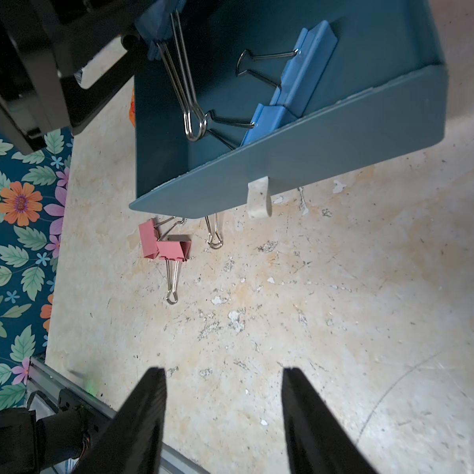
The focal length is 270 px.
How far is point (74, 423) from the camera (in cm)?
41.7
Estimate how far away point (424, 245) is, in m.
0.189
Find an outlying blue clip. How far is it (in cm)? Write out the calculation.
Location: (316, 42)
Edge pixels: (290, 59), (322, 73)
Size in the image = √((322 - 290)² + (73 - 59)²) = 35 px
Actual size ≈ 2.2 cm
Distance from the camera = focal length · actual size / size in the image = 270 · 2.2 / 35 = 17.0 cm
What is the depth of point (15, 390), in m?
0.656
